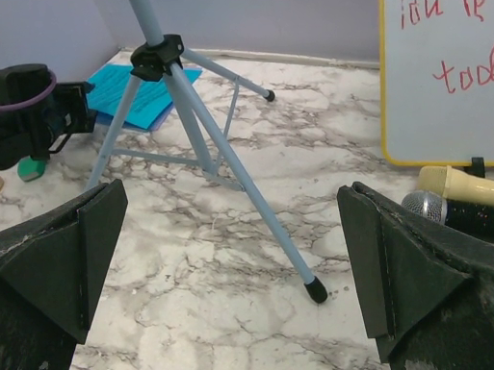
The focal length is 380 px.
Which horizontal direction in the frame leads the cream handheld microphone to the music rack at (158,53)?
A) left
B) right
A
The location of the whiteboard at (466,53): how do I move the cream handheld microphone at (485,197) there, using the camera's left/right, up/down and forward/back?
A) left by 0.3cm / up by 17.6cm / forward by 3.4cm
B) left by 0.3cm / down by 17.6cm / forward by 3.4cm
A
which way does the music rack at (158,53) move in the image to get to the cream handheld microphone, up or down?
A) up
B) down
B
